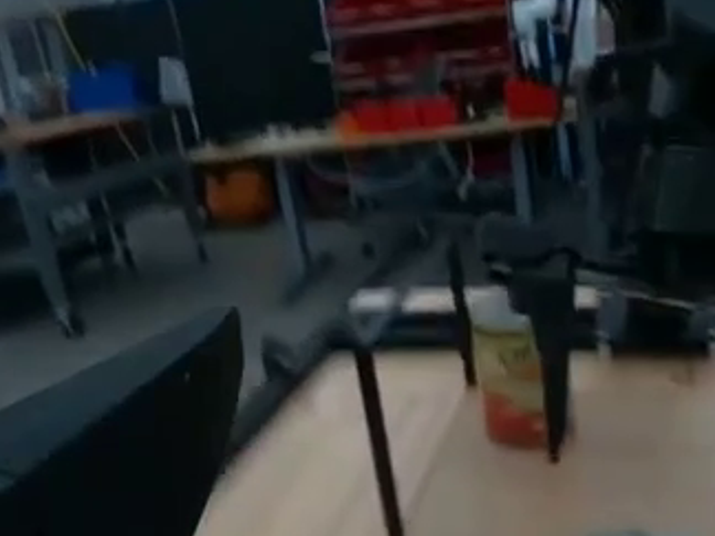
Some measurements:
[INFO] nearer the camera, the point at [471, 153] or the point at [177, 285]: The point at [471, 153].
[INFO] sensor-to-point at [420, 131] distance: 3.1 meters.
[INFO] the point at [177, 285] → the point at [424, 43] length: 1.9 meters.
[INFO] the point at [155, 7] to the point at [221, 228] dist: 1.5 meters.
